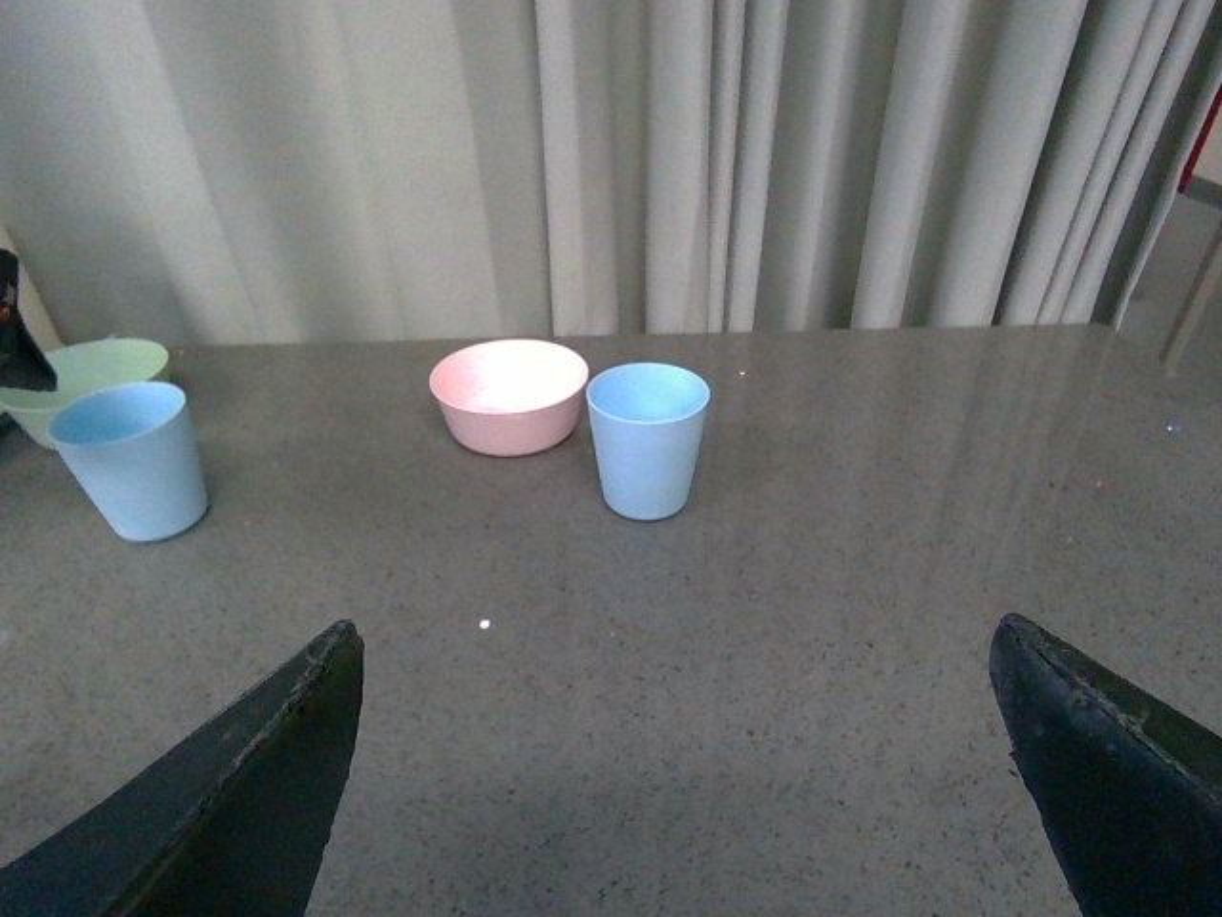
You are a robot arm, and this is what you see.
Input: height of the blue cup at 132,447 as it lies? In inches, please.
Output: 3.2
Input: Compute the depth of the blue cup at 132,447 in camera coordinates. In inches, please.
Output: 17.3
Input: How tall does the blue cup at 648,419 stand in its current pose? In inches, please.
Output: 3.2
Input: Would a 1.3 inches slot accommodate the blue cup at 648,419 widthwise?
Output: no
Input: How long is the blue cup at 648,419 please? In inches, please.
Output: 4.1
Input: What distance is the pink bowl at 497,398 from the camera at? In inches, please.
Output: 24.9
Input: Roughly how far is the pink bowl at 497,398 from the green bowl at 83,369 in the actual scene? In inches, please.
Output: 14.0
